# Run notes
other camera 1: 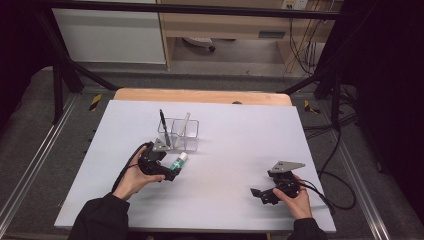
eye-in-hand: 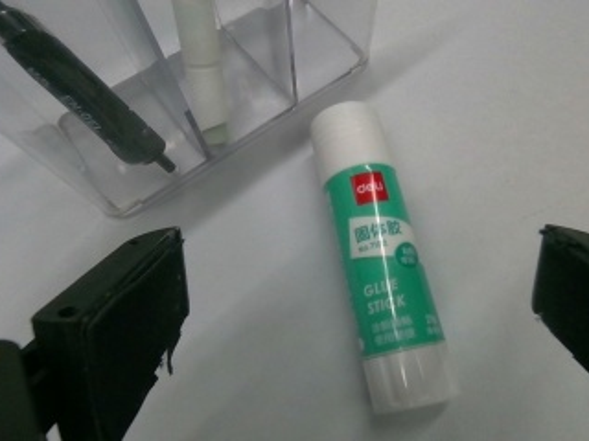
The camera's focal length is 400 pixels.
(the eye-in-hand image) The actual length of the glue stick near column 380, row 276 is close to 96 millimeters.
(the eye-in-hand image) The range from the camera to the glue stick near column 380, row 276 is 114 millimeters.
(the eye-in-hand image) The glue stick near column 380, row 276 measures 23 millimeters across.
